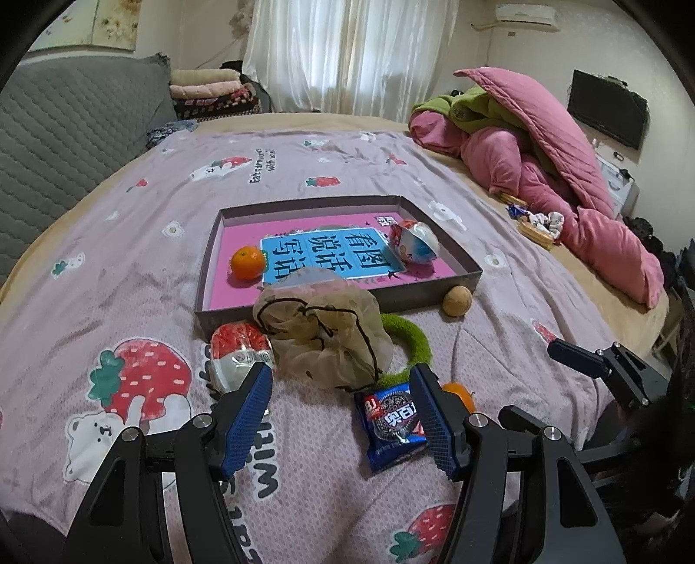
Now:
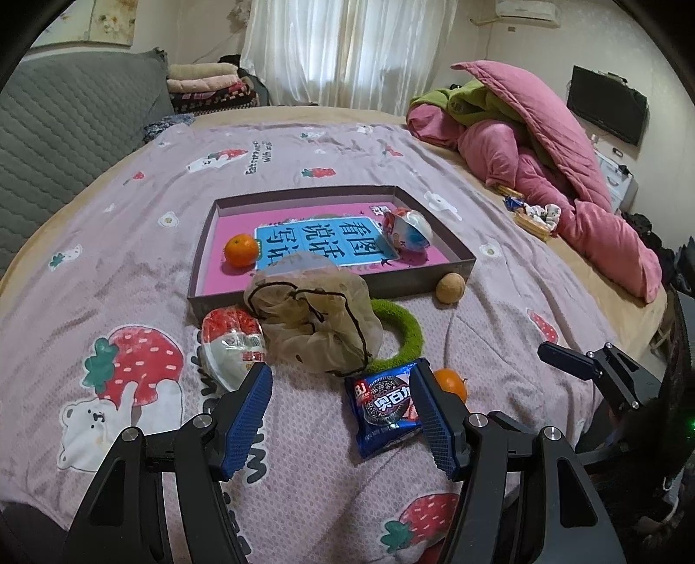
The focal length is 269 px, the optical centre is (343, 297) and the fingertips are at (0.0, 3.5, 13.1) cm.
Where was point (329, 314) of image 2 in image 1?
[338, 330]
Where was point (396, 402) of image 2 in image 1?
[406, 417]
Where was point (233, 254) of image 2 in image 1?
[240, 267]
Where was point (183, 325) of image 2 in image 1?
[190, 338]
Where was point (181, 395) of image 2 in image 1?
[190, 411]
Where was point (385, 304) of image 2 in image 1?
[394, 319]
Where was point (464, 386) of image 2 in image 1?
[471, 400]
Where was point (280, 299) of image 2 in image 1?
[289, 314]
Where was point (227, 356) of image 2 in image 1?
[237, 374]
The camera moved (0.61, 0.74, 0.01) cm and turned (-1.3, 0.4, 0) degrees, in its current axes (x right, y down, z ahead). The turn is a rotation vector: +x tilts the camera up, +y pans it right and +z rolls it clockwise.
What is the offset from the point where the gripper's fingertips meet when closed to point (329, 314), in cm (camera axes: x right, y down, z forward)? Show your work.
Match in image 1: (338, 330)
Lens distortion: small
With the camera's turn undone = (338, 330) rotated by (1.3, -0.4, 0) degrees = (336, 324)
Parallax in y = 324 - 314 = 10 px
Pixels from centre = 324 - 297 = 27 px
Depth = (focal length * move down - pixels from centre * move ahead) / parallax = (269 * 0.74 - 27 * 0.01) / 10 = (199.06 - 0.27) / 10 = 198.79 / 10 = 19.9 cm
Right of the camera = (x - centre x) * depth / focal length = (329 - 343) * 19.9 / 269 = -1.0 cm
Down from the camera = (y - centre y) * depth / focal length = (314 - 297) * 19.9 / 269 = 1.3 cm
Offset = (right, down, depth) - fingertips = (-1.0, 1.3, 19.9) - (0.0, 3.5, 13.1) = (-1.0, -2.2, 6.8) cm
Between the fingers? no
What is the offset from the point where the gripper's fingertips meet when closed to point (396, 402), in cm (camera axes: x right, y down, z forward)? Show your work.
Match in image 1: (406, 417)
Lens distortion: small
With the camera's turn undone = (406, 417) rotated by (1.3, -0.4, 0) degrees = (403, 410)
Parallax in y = 410 - 402 = 8 px, too small to triangulate
Depth: about 17.1 cm
Right of the camera: about 3.6 cm
Down from the camera: about 7.2 cm
Offset = (right, down, depth) - fingertips = (3.6, 7.2, 17.1) - (0.0, 3.5, 13.1) = (3.6, 3.7, 4.0) cm
Between the fingers? no
